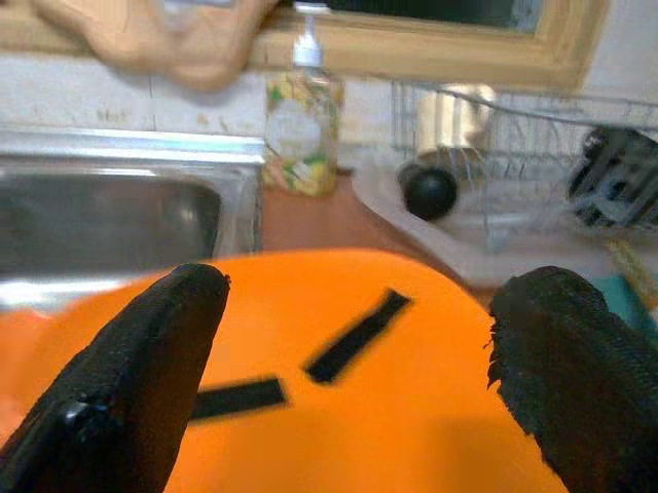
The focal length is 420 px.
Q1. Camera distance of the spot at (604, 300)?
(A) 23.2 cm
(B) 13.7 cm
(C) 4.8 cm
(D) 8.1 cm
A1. (D) 8.1 cm

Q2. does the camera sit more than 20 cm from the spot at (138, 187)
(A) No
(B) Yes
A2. (B) Yes

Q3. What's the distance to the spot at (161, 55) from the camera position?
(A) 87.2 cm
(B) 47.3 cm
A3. (B) 47.3 cm

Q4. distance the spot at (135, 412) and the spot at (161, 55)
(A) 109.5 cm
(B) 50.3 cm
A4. (B) 50.3 cm

